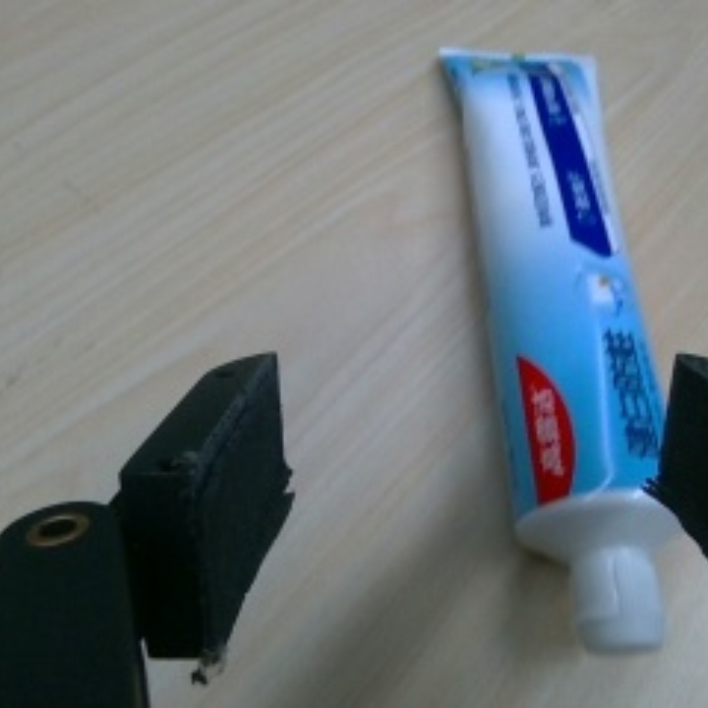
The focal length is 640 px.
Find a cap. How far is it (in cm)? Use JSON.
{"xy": [620, 620], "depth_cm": 12.2}
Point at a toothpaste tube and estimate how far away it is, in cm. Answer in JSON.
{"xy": [573, 364], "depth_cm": 14.2}
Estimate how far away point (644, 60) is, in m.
0.253
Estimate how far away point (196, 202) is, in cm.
20.1
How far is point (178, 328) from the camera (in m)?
0.178
